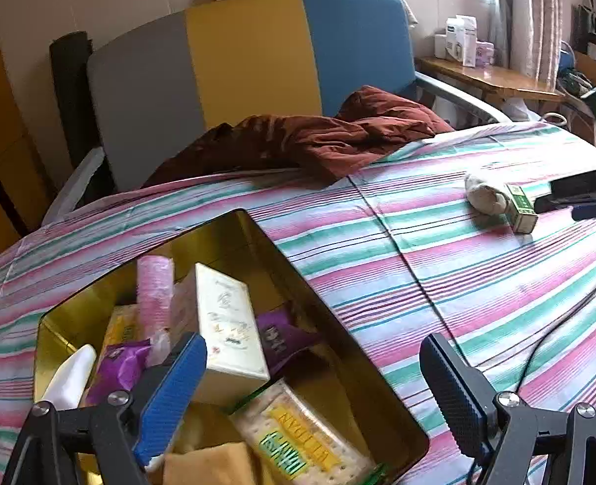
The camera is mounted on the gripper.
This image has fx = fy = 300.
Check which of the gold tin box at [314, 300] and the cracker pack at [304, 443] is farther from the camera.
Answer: gold tin box
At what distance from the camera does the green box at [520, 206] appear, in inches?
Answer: 12.1
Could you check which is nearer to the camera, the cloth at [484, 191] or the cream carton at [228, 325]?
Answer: cream carton
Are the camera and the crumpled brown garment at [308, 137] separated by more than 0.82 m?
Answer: Nope
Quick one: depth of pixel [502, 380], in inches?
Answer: 7.4
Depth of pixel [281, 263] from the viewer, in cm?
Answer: 26.2
